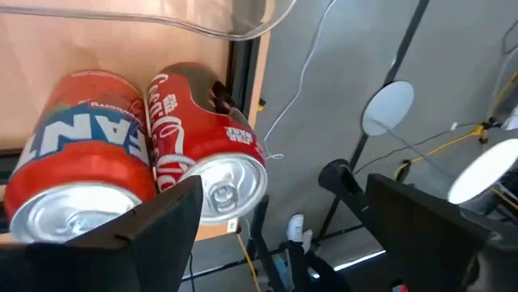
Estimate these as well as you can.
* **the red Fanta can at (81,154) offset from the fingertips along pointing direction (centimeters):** 1.7
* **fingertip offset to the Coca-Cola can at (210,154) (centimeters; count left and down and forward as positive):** (3.4, -0.4, 3.0)
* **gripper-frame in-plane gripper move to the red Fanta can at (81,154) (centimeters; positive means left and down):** (9.2, -0.9)
